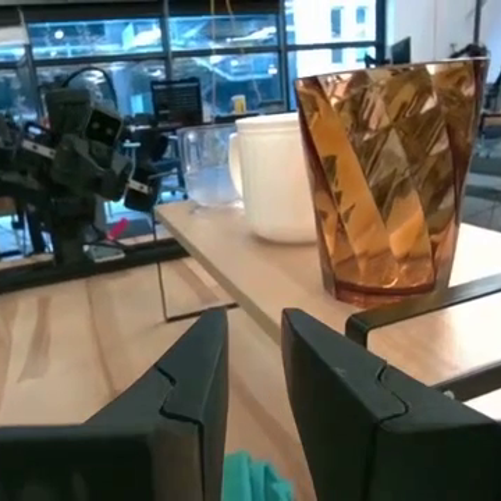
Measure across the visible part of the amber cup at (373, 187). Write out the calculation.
True size ≈ 6.9 cm
Endpoints: (312, 194), (465, 177)
Apparent size = √((465 − 312)² + (194 − 177)²) = 154 px
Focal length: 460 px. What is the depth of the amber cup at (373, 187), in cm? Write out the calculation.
Depth = focal length × true size / apparent size = 460 × 6.9 / 154 = 20.6 cm
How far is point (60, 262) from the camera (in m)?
0.742
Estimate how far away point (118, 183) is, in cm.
58.3
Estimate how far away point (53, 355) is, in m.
0.508
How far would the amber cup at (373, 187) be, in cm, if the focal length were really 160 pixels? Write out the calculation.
Depth = focal length × true size / apparent size = 160 × 6.9 / 154 = 7.2 cm
